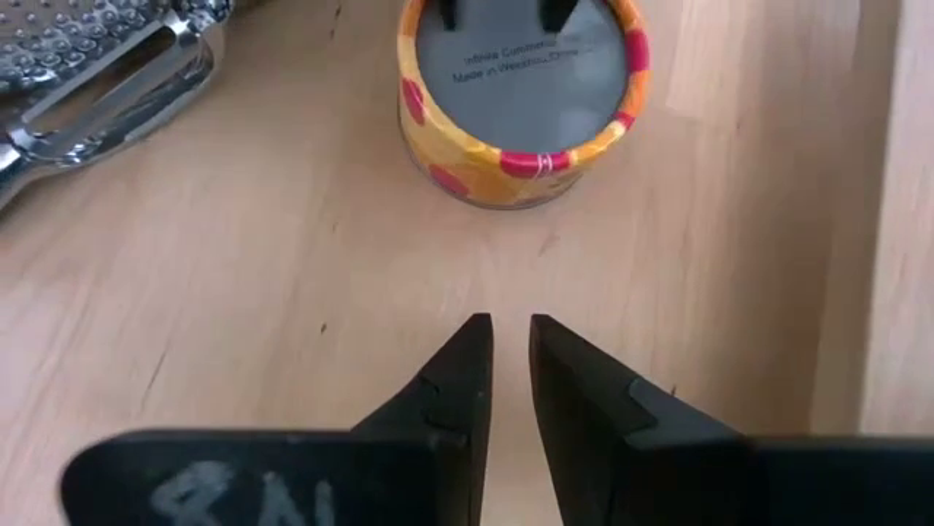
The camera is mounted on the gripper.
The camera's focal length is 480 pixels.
20 mm forward along the gripper axis — would that still leave it short of the grater @ (108, 60)?
A: No
B: Yes

B

camera view, up or down, to get the fingers pointed at the grater @ (108, 60)
A: down
B: up

B

The distance from the gripper fingertips to the small can is what?
A: 101 mm
B: 56 mm

B

Am I to the right of the grater @ (108, 60), meaning I should slide left?
A: No
B: Yes

B

